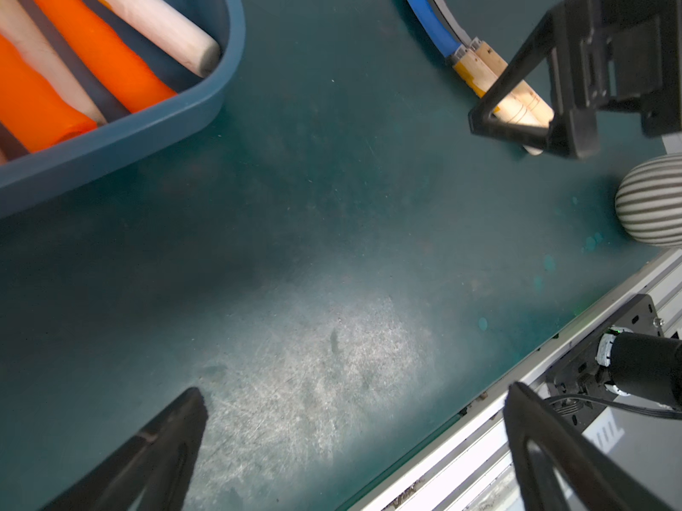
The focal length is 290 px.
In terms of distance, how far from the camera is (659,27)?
11.5 cm

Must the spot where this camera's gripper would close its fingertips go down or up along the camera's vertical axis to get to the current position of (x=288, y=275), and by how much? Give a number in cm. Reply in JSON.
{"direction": "up", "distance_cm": 3.4}

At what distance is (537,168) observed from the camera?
328mm

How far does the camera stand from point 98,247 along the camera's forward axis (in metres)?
0.19

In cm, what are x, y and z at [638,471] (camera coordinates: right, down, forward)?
(35.9, 24.3, 34.4)

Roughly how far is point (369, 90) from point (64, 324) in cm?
28.2

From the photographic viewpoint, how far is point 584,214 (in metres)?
0.35

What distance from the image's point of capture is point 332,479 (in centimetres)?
23.0

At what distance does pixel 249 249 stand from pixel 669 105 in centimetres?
23.7

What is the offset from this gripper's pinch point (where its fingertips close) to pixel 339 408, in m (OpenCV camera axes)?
(-0.003, 0.067, 0.138)

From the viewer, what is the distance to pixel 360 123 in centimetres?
25.7

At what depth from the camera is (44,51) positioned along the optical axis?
16.4 cm

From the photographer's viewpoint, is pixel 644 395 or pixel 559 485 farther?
pixel 644 395

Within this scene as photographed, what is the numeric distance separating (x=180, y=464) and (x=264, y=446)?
0.501 feet

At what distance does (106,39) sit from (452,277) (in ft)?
1.02

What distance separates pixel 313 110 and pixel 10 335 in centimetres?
24.5

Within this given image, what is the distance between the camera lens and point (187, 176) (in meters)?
0.21

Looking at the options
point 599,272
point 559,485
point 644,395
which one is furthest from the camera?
point 599,272

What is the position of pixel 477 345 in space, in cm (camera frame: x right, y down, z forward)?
(13.6, 8.3, 28.4)

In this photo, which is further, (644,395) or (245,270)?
(644,395)

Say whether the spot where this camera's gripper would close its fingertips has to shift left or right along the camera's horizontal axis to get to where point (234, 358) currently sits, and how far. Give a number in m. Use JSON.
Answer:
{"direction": "left", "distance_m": 0.079}

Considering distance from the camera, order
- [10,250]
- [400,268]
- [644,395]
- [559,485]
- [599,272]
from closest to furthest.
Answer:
[559,485] → [10,250] → [400,268] → [644,395] → [599,272]

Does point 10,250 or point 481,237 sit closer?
point 10,250

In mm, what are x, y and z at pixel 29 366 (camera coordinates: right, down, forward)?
(-186, 62, 174)

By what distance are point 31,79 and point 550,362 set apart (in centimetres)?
46.6

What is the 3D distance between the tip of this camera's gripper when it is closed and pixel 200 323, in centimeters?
14.9

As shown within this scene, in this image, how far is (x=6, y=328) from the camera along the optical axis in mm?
172
